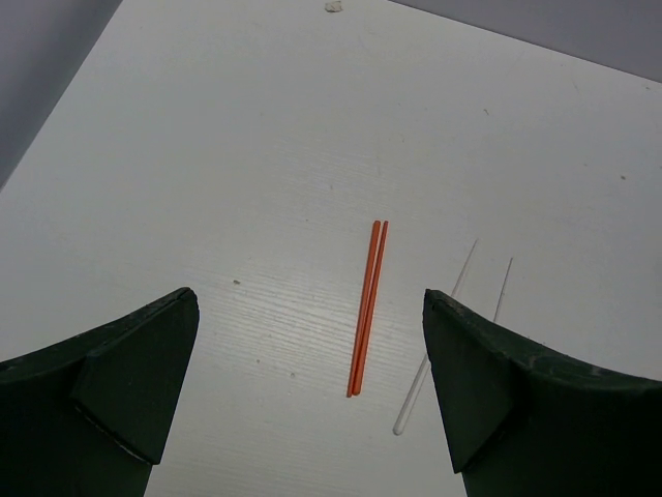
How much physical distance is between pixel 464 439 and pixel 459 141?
475 millimetres

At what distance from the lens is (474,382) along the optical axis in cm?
9.9

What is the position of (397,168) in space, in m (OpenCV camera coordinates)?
(0.089, -0.101, 0.486)

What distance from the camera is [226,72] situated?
50.3cm

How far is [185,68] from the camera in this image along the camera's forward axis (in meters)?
0.496

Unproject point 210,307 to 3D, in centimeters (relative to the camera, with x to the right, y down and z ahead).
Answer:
(-10.8, 5.2, 38.9)

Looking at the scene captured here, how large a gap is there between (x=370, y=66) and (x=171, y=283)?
0.381 metres

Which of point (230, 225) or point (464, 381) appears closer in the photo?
point (464, 381)

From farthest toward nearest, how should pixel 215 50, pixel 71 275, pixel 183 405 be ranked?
1. pixel 215 50
2. pixel 71 275
3. pixel 183 405

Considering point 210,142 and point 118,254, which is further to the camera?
point 210,142

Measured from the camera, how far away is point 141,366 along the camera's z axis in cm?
10.4

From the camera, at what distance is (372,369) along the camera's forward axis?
39.0 cm

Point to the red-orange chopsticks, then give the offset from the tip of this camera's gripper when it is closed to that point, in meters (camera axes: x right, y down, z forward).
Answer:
[367, 307], offset (0.050, 0.038, 0.264)

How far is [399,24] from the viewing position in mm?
585

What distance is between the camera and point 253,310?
39.5 centimetres

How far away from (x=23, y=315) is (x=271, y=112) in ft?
1.090

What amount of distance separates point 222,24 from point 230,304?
15.05 inches

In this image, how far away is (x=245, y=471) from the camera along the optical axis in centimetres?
34.1
